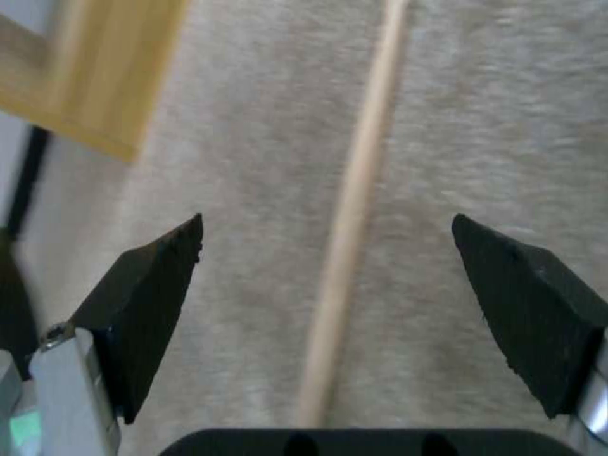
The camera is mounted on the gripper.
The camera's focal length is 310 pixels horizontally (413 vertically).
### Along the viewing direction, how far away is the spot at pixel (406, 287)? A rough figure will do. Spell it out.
fifteen centimetres

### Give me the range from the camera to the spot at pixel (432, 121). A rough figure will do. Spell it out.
fifteen centimetres

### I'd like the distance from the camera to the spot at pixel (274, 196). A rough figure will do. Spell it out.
twenty-one centimetres

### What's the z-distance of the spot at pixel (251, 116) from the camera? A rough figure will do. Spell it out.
twenty-five centimetres

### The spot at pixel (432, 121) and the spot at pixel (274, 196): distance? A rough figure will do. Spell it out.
eleven centimetres

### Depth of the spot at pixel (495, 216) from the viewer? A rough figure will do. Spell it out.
thirteen centimetres

